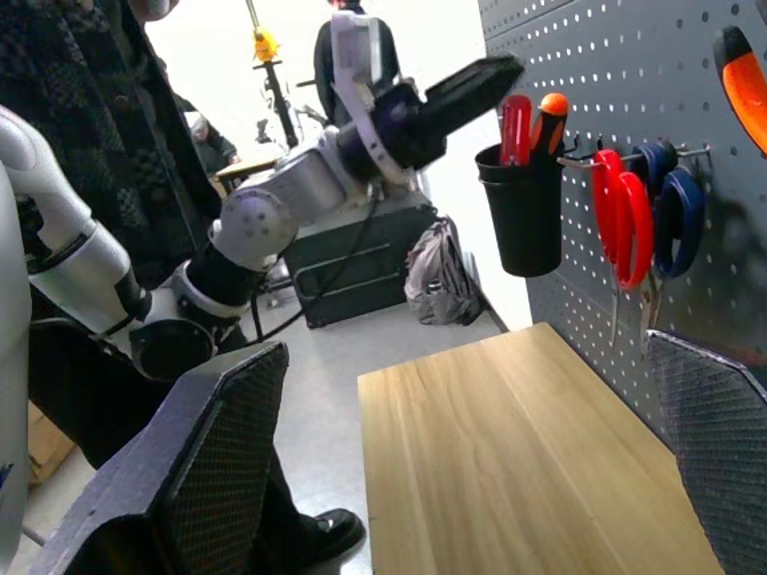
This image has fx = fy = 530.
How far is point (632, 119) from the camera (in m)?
0.390
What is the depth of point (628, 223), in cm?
32.3
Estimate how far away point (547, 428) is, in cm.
55.5
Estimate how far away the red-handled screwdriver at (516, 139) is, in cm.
40.7
